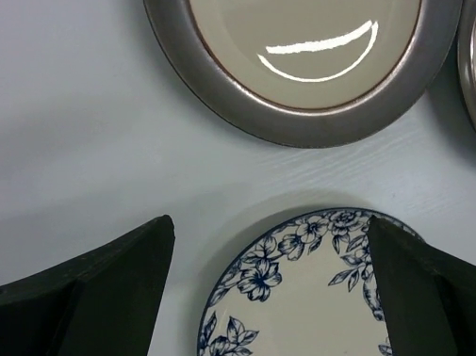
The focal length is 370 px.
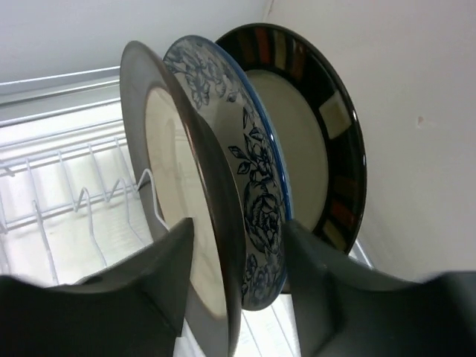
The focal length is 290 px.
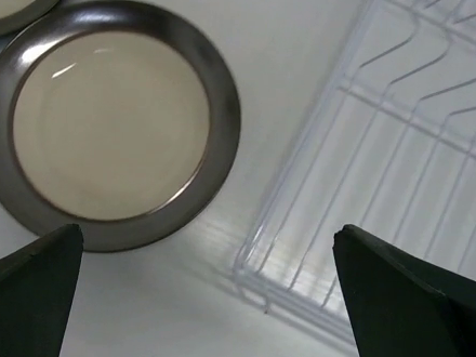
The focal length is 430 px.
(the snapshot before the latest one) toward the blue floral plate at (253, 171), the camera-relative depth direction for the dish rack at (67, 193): closer
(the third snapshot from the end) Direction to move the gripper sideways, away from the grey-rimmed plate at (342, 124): left.
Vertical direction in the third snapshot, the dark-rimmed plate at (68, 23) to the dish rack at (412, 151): down.
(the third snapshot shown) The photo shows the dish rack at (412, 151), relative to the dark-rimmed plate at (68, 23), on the right.
